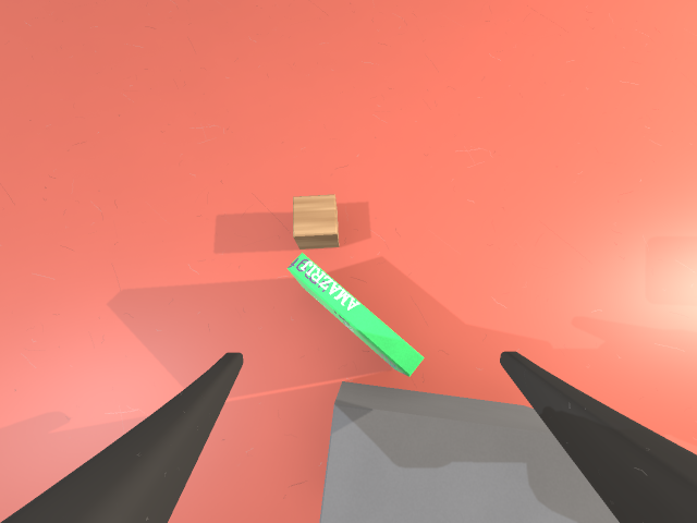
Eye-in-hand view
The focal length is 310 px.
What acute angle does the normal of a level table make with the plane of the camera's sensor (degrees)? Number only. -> 74
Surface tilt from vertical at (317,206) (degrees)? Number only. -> 90
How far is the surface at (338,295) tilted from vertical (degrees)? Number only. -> 89
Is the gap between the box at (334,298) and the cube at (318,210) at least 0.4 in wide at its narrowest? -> yes
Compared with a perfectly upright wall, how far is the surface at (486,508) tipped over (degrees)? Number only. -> 90
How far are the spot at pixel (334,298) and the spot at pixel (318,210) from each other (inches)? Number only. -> 2.5
